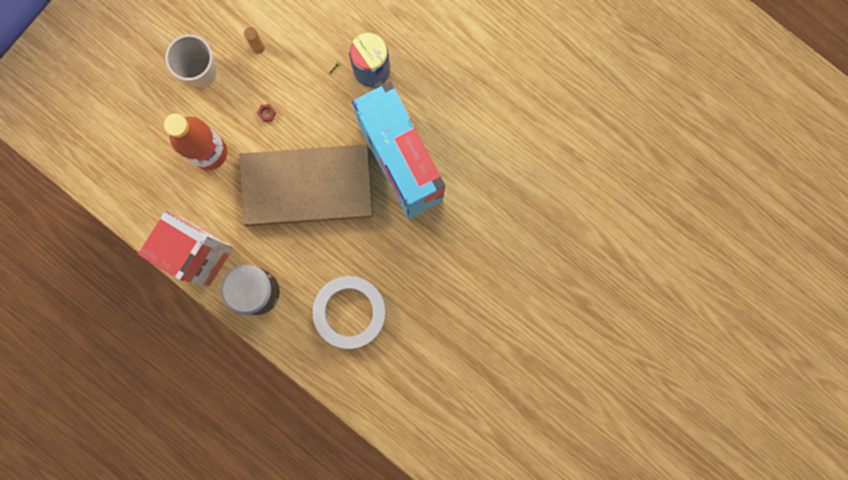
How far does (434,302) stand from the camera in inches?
65.56

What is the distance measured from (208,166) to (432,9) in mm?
441

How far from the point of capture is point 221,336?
2474mm

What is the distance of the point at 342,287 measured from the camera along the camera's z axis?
1.64m

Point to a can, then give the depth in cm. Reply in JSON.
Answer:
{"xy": [250, 290], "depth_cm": 155.6}

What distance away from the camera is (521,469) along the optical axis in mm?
1644

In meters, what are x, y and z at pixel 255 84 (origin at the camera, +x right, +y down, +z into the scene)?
(-0.272, -0.251, 1.693)

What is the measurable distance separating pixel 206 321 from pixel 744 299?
1308mm

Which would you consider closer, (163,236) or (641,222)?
(163,236)

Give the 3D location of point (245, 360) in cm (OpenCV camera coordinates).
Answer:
(-42.0, 28.4, 247.0)

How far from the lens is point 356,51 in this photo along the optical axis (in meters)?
1.58

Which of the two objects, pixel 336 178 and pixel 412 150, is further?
pixel 336 178

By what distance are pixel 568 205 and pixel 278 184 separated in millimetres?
462

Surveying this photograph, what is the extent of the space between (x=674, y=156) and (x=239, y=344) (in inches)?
47.65

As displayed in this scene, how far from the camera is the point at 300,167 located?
165.2 cm

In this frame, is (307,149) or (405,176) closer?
(405,176)

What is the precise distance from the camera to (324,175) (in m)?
1.65

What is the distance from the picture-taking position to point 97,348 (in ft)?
8.11
